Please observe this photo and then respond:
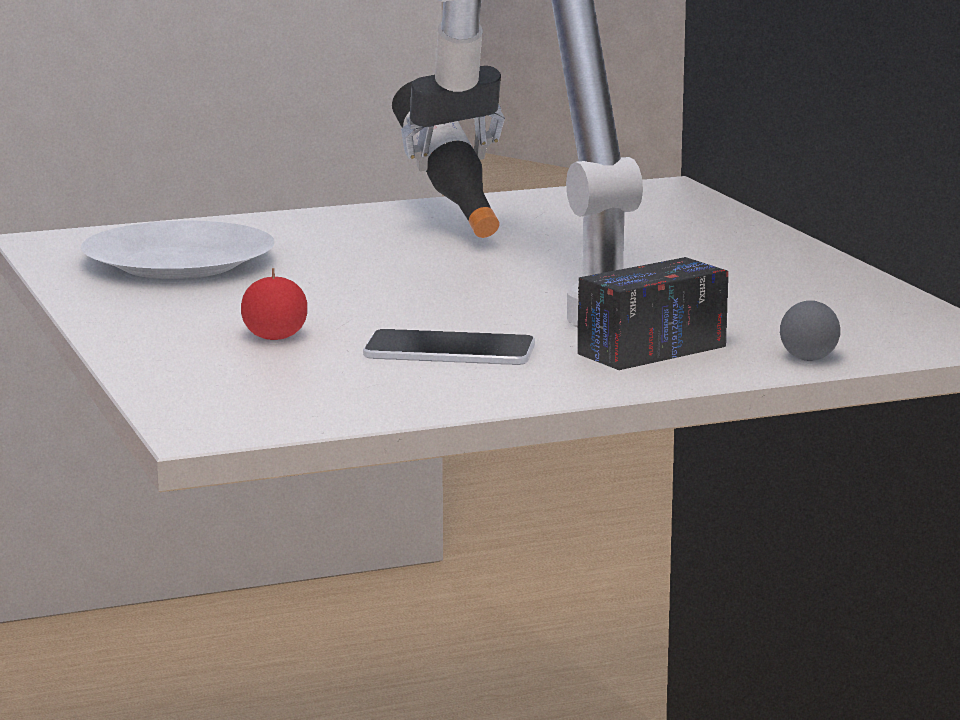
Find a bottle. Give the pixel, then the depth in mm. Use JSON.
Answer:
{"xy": [453, 167], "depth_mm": 2674}

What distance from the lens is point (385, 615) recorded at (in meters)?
3.676

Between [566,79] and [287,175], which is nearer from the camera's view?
[566,79]

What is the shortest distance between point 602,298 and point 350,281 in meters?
0.390

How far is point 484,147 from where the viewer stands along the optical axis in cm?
271.1

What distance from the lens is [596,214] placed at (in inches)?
92.00

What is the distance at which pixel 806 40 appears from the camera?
8.804 feet

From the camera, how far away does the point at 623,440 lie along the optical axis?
14.634ft

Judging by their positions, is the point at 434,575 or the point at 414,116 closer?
the point at 414,116

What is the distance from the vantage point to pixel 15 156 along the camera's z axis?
11.316 feet

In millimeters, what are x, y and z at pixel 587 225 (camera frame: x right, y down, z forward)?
(105, -131, 2346)

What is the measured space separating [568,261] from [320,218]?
1.124 feet

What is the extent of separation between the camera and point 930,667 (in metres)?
2.569

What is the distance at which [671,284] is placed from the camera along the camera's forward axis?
2.247m

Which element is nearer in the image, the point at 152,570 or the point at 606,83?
the point at 606,83

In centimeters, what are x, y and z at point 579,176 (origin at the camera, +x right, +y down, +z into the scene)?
(9.7, -17.8, 232.9)

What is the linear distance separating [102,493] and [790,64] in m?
1.408

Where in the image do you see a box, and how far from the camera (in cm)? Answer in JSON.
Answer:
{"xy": [652, 312], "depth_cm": 224.2}

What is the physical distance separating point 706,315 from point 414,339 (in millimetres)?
280
